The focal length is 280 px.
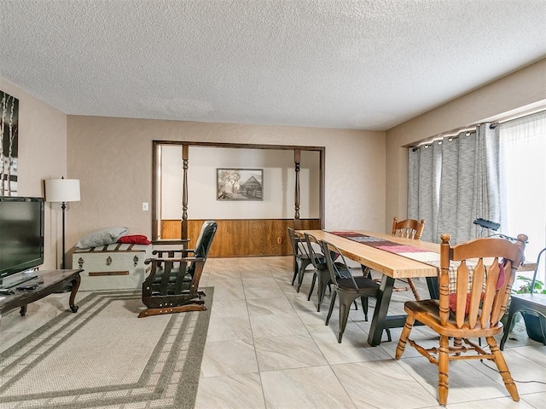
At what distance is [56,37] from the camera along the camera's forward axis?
209cm

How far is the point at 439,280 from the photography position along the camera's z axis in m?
1.56

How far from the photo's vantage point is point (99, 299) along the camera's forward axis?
126 inches

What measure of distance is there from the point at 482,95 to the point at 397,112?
103 centimetres

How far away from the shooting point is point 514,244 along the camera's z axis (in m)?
1.48

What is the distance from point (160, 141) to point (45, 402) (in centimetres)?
351

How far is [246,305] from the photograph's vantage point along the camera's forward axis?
304 cm

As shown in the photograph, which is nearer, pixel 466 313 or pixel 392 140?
pixel 466 313

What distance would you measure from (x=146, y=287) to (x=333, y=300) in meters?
1.82

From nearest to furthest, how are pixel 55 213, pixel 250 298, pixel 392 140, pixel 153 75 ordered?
pixel 153 75
pixel 250 298
pixel 55 213
pixel 392 140

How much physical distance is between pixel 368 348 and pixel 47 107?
4.61 m

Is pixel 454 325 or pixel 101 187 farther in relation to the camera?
pixel 101 187

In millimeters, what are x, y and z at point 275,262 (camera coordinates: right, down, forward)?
(41, 1115, 5348)

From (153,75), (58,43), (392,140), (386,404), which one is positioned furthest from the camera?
(392,140)

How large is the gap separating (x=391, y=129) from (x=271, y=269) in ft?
10.4

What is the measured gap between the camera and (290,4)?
68.0 inches

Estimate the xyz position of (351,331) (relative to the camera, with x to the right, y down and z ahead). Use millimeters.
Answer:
(687, 1115, 2430)

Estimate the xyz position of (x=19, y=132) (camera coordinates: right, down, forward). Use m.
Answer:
(-2.79, -0.79, 3.04)

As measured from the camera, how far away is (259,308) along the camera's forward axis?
2939 mm

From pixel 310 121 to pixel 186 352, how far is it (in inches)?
140

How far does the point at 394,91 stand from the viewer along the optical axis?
313cm

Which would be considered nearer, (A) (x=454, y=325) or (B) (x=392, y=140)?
(A) (x=454, y=325)

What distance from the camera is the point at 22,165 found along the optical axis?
3100 millimetres
